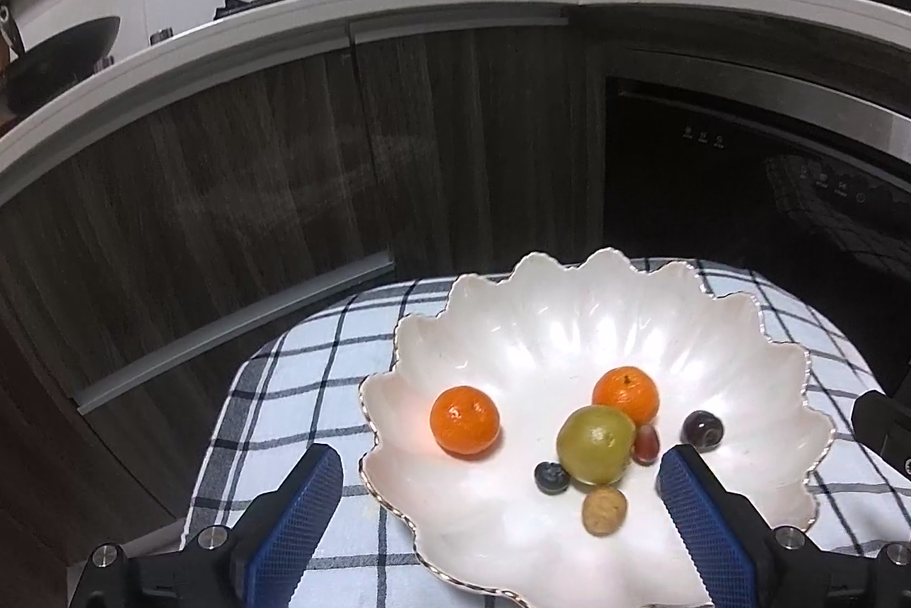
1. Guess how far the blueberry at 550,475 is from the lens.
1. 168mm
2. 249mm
2
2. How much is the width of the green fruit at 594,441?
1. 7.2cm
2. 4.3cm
2
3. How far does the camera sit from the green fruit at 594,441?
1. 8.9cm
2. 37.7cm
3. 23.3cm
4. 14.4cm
3
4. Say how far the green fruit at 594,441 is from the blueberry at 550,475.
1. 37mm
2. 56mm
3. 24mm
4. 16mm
1
